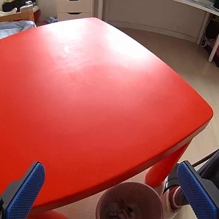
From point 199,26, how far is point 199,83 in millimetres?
1086

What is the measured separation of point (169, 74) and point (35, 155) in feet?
1.256

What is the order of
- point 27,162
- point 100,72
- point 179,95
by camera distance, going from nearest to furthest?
1. point 27,162
2. point 179,95
3. point 100,72

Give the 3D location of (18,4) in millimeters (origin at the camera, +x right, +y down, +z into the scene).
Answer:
(-1107, -1312, 1484)

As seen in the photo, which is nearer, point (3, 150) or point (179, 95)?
point (3, 150)

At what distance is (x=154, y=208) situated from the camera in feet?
1.530

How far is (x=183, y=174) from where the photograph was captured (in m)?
0.097

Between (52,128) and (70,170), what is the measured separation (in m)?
0.090

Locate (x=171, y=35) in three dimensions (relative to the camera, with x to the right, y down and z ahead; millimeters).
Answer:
(827, -999, 1934)

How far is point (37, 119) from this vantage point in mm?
294

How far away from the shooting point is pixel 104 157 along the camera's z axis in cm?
25.2

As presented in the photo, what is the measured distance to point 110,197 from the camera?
1.732 feet

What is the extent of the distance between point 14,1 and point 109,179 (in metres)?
2.247

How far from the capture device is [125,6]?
5.712ft

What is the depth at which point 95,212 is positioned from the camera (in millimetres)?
577

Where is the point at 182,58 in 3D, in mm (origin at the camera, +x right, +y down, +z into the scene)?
(750, -533, 1532)

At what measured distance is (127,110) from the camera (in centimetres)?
32.5

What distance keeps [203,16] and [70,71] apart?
2115mm

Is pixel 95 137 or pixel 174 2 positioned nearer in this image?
pixel 95 137

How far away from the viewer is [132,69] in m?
0.428

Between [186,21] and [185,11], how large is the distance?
140mm

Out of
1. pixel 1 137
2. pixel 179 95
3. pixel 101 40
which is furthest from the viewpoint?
pixel 101 40

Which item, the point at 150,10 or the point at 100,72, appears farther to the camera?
the point at 150,10
